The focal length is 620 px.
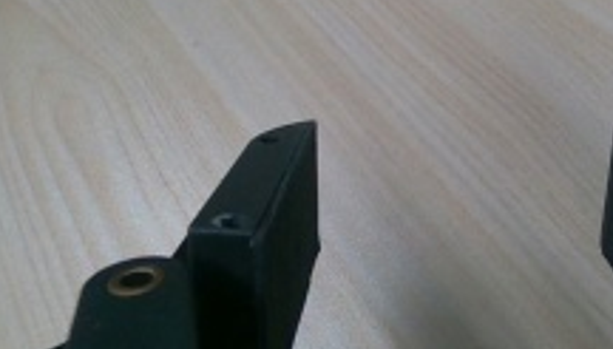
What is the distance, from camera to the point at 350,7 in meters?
0.162

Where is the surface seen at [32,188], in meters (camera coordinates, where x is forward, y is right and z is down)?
(0.172, -0.069, 0.003)

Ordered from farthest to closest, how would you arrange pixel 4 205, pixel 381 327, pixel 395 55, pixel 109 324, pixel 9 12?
pixel 9 12 > pixel 4 205 > pixel 395 55 > pixel 381 327 > pixel 109 324

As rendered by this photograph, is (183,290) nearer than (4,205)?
Yes

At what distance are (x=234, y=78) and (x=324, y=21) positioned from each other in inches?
1.11

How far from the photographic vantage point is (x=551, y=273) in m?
0.120

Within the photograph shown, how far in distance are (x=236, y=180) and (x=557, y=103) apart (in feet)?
0.274

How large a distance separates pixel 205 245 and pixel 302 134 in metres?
0.029

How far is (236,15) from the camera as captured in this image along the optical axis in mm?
174

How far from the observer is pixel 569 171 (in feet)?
0.413

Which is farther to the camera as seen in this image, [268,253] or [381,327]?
[381,327]

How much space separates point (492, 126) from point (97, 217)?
98 mm

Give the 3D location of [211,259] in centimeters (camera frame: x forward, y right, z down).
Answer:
(7.3, -1.0, 0.9)

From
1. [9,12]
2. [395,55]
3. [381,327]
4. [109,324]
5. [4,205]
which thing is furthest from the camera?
[9,12]

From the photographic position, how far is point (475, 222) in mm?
129

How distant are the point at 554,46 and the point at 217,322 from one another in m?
0.104

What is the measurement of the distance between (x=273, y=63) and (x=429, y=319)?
7.7cm

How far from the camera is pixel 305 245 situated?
95 mm

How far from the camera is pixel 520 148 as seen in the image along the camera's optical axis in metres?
0.132

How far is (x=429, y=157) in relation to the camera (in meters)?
0.138

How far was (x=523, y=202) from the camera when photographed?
0.416 ft

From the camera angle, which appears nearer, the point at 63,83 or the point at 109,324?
the point at 109,324

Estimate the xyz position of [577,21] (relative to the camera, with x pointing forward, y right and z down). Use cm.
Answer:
(13.9, 6.5, -3.7)
